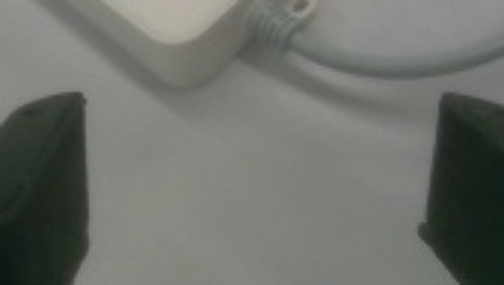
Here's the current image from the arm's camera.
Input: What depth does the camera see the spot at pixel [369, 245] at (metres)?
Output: 0.201 m.
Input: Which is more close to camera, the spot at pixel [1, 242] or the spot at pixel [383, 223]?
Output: The spot at pixel [1, 242].
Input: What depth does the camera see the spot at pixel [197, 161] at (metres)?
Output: 0.214 m.
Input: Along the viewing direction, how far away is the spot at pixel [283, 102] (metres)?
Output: 0.222 m.
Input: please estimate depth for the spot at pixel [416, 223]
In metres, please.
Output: 0.203 m.
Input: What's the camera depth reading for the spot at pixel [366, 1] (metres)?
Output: 0.240 m.
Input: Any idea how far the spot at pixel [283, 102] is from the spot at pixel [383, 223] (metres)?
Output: 0.052 m.
